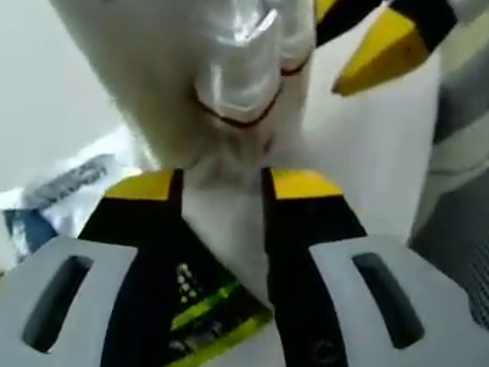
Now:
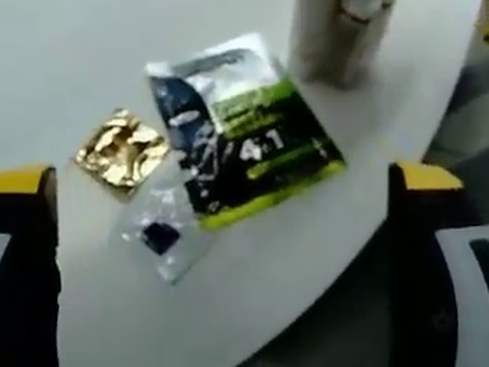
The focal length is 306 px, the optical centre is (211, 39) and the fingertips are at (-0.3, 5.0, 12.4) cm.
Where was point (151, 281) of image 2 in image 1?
out of view
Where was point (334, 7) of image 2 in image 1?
[187, 101]
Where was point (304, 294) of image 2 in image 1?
out of view
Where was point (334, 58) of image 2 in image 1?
[223, 163]
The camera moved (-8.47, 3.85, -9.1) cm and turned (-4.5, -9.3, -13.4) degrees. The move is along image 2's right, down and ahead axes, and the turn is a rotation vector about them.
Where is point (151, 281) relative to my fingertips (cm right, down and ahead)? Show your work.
Same point in image 1: out of view, so can't triangulate
Depth by eye ≈ 15.1 cm
Right of the camera ≈ -3.9 cm
Down from the camera ≈ 15.8 cm
Offset = (right, down, depth) − fingertips = (-3.9, 15.8, 15.1) − (-0.3, 5.0, 12.4) = (-3.6, 10.8, 2.7) cm
Would the fingertips close on that exact spot? no
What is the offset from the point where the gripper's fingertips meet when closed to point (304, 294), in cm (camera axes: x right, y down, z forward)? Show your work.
Same point in image 1: out of view, so can't triangulate
Depth by eye ≈ 13.8 cm
Right of the camera ≈ 5.9 cm
Down from the camera ≈ 16.3 cm
Offset = (right, down, depth) − fingertips = (5.9, 16.3, 13.8) − (-0.3, 5.0, 12.4) = (6.2, 11.3, 1.4) cm
Would the fingertips close on that exact spot? no
